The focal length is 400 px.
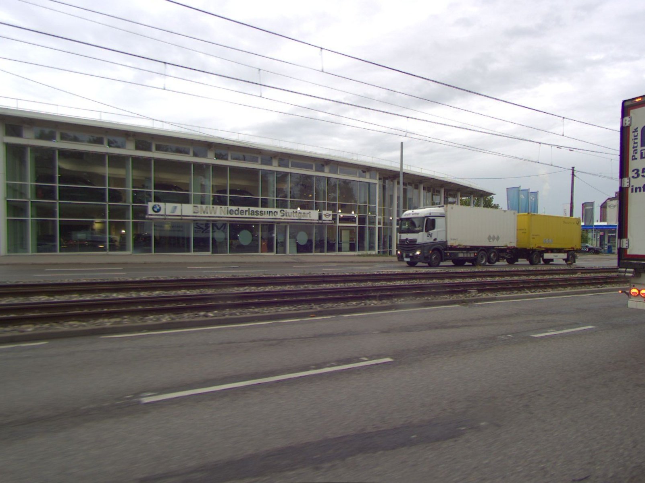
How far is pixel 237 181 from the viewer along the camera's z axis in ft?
260

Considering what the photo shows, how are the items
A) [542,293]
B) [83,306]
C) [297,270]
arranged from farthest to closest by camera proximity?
[297,270]
[542,293]
[83,306]

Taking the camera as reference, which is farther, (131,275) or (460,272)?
(460,272)

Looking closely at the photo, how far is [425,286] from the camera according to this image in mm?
11485

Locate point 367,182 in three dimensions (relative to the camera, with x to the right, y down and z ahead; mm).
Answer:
(4784, -6038, 41825)

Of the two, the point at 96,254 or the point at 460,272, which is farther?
the point at 96,254

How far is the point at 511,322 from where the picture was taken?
291 inches

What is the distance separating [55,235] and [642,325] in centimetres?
2805

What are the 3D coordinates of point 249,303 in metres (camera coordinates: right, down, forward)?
(-1.61, 1.32, 8.83)

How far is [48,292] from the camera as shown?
378 inches

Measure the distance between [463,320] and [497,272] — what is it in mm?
12031

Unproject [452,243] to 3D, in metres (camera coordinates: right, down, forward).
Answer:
(8.95, 0.14, 26.96)

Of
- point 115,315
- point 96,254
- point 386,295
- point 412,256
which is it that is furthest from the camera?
point 412,256

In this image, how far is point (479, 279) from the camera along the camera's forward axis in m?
14.2

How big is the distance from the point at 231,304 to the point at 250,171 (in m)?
71.5

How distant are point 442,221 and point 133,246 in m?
20.4

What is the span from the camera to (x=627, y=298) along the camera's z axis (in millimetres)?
6259

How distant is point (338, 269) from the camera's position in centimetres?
1691

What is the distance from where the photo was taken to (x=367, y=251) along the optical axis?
3551 cm

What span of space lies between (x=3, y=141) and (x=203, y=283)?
19.6 meters

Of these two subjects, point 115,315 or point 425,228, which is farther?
point 425,228

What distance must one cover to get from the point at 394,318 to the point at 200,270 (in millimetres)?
10854

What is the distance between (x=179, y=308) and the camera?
810 centimetres
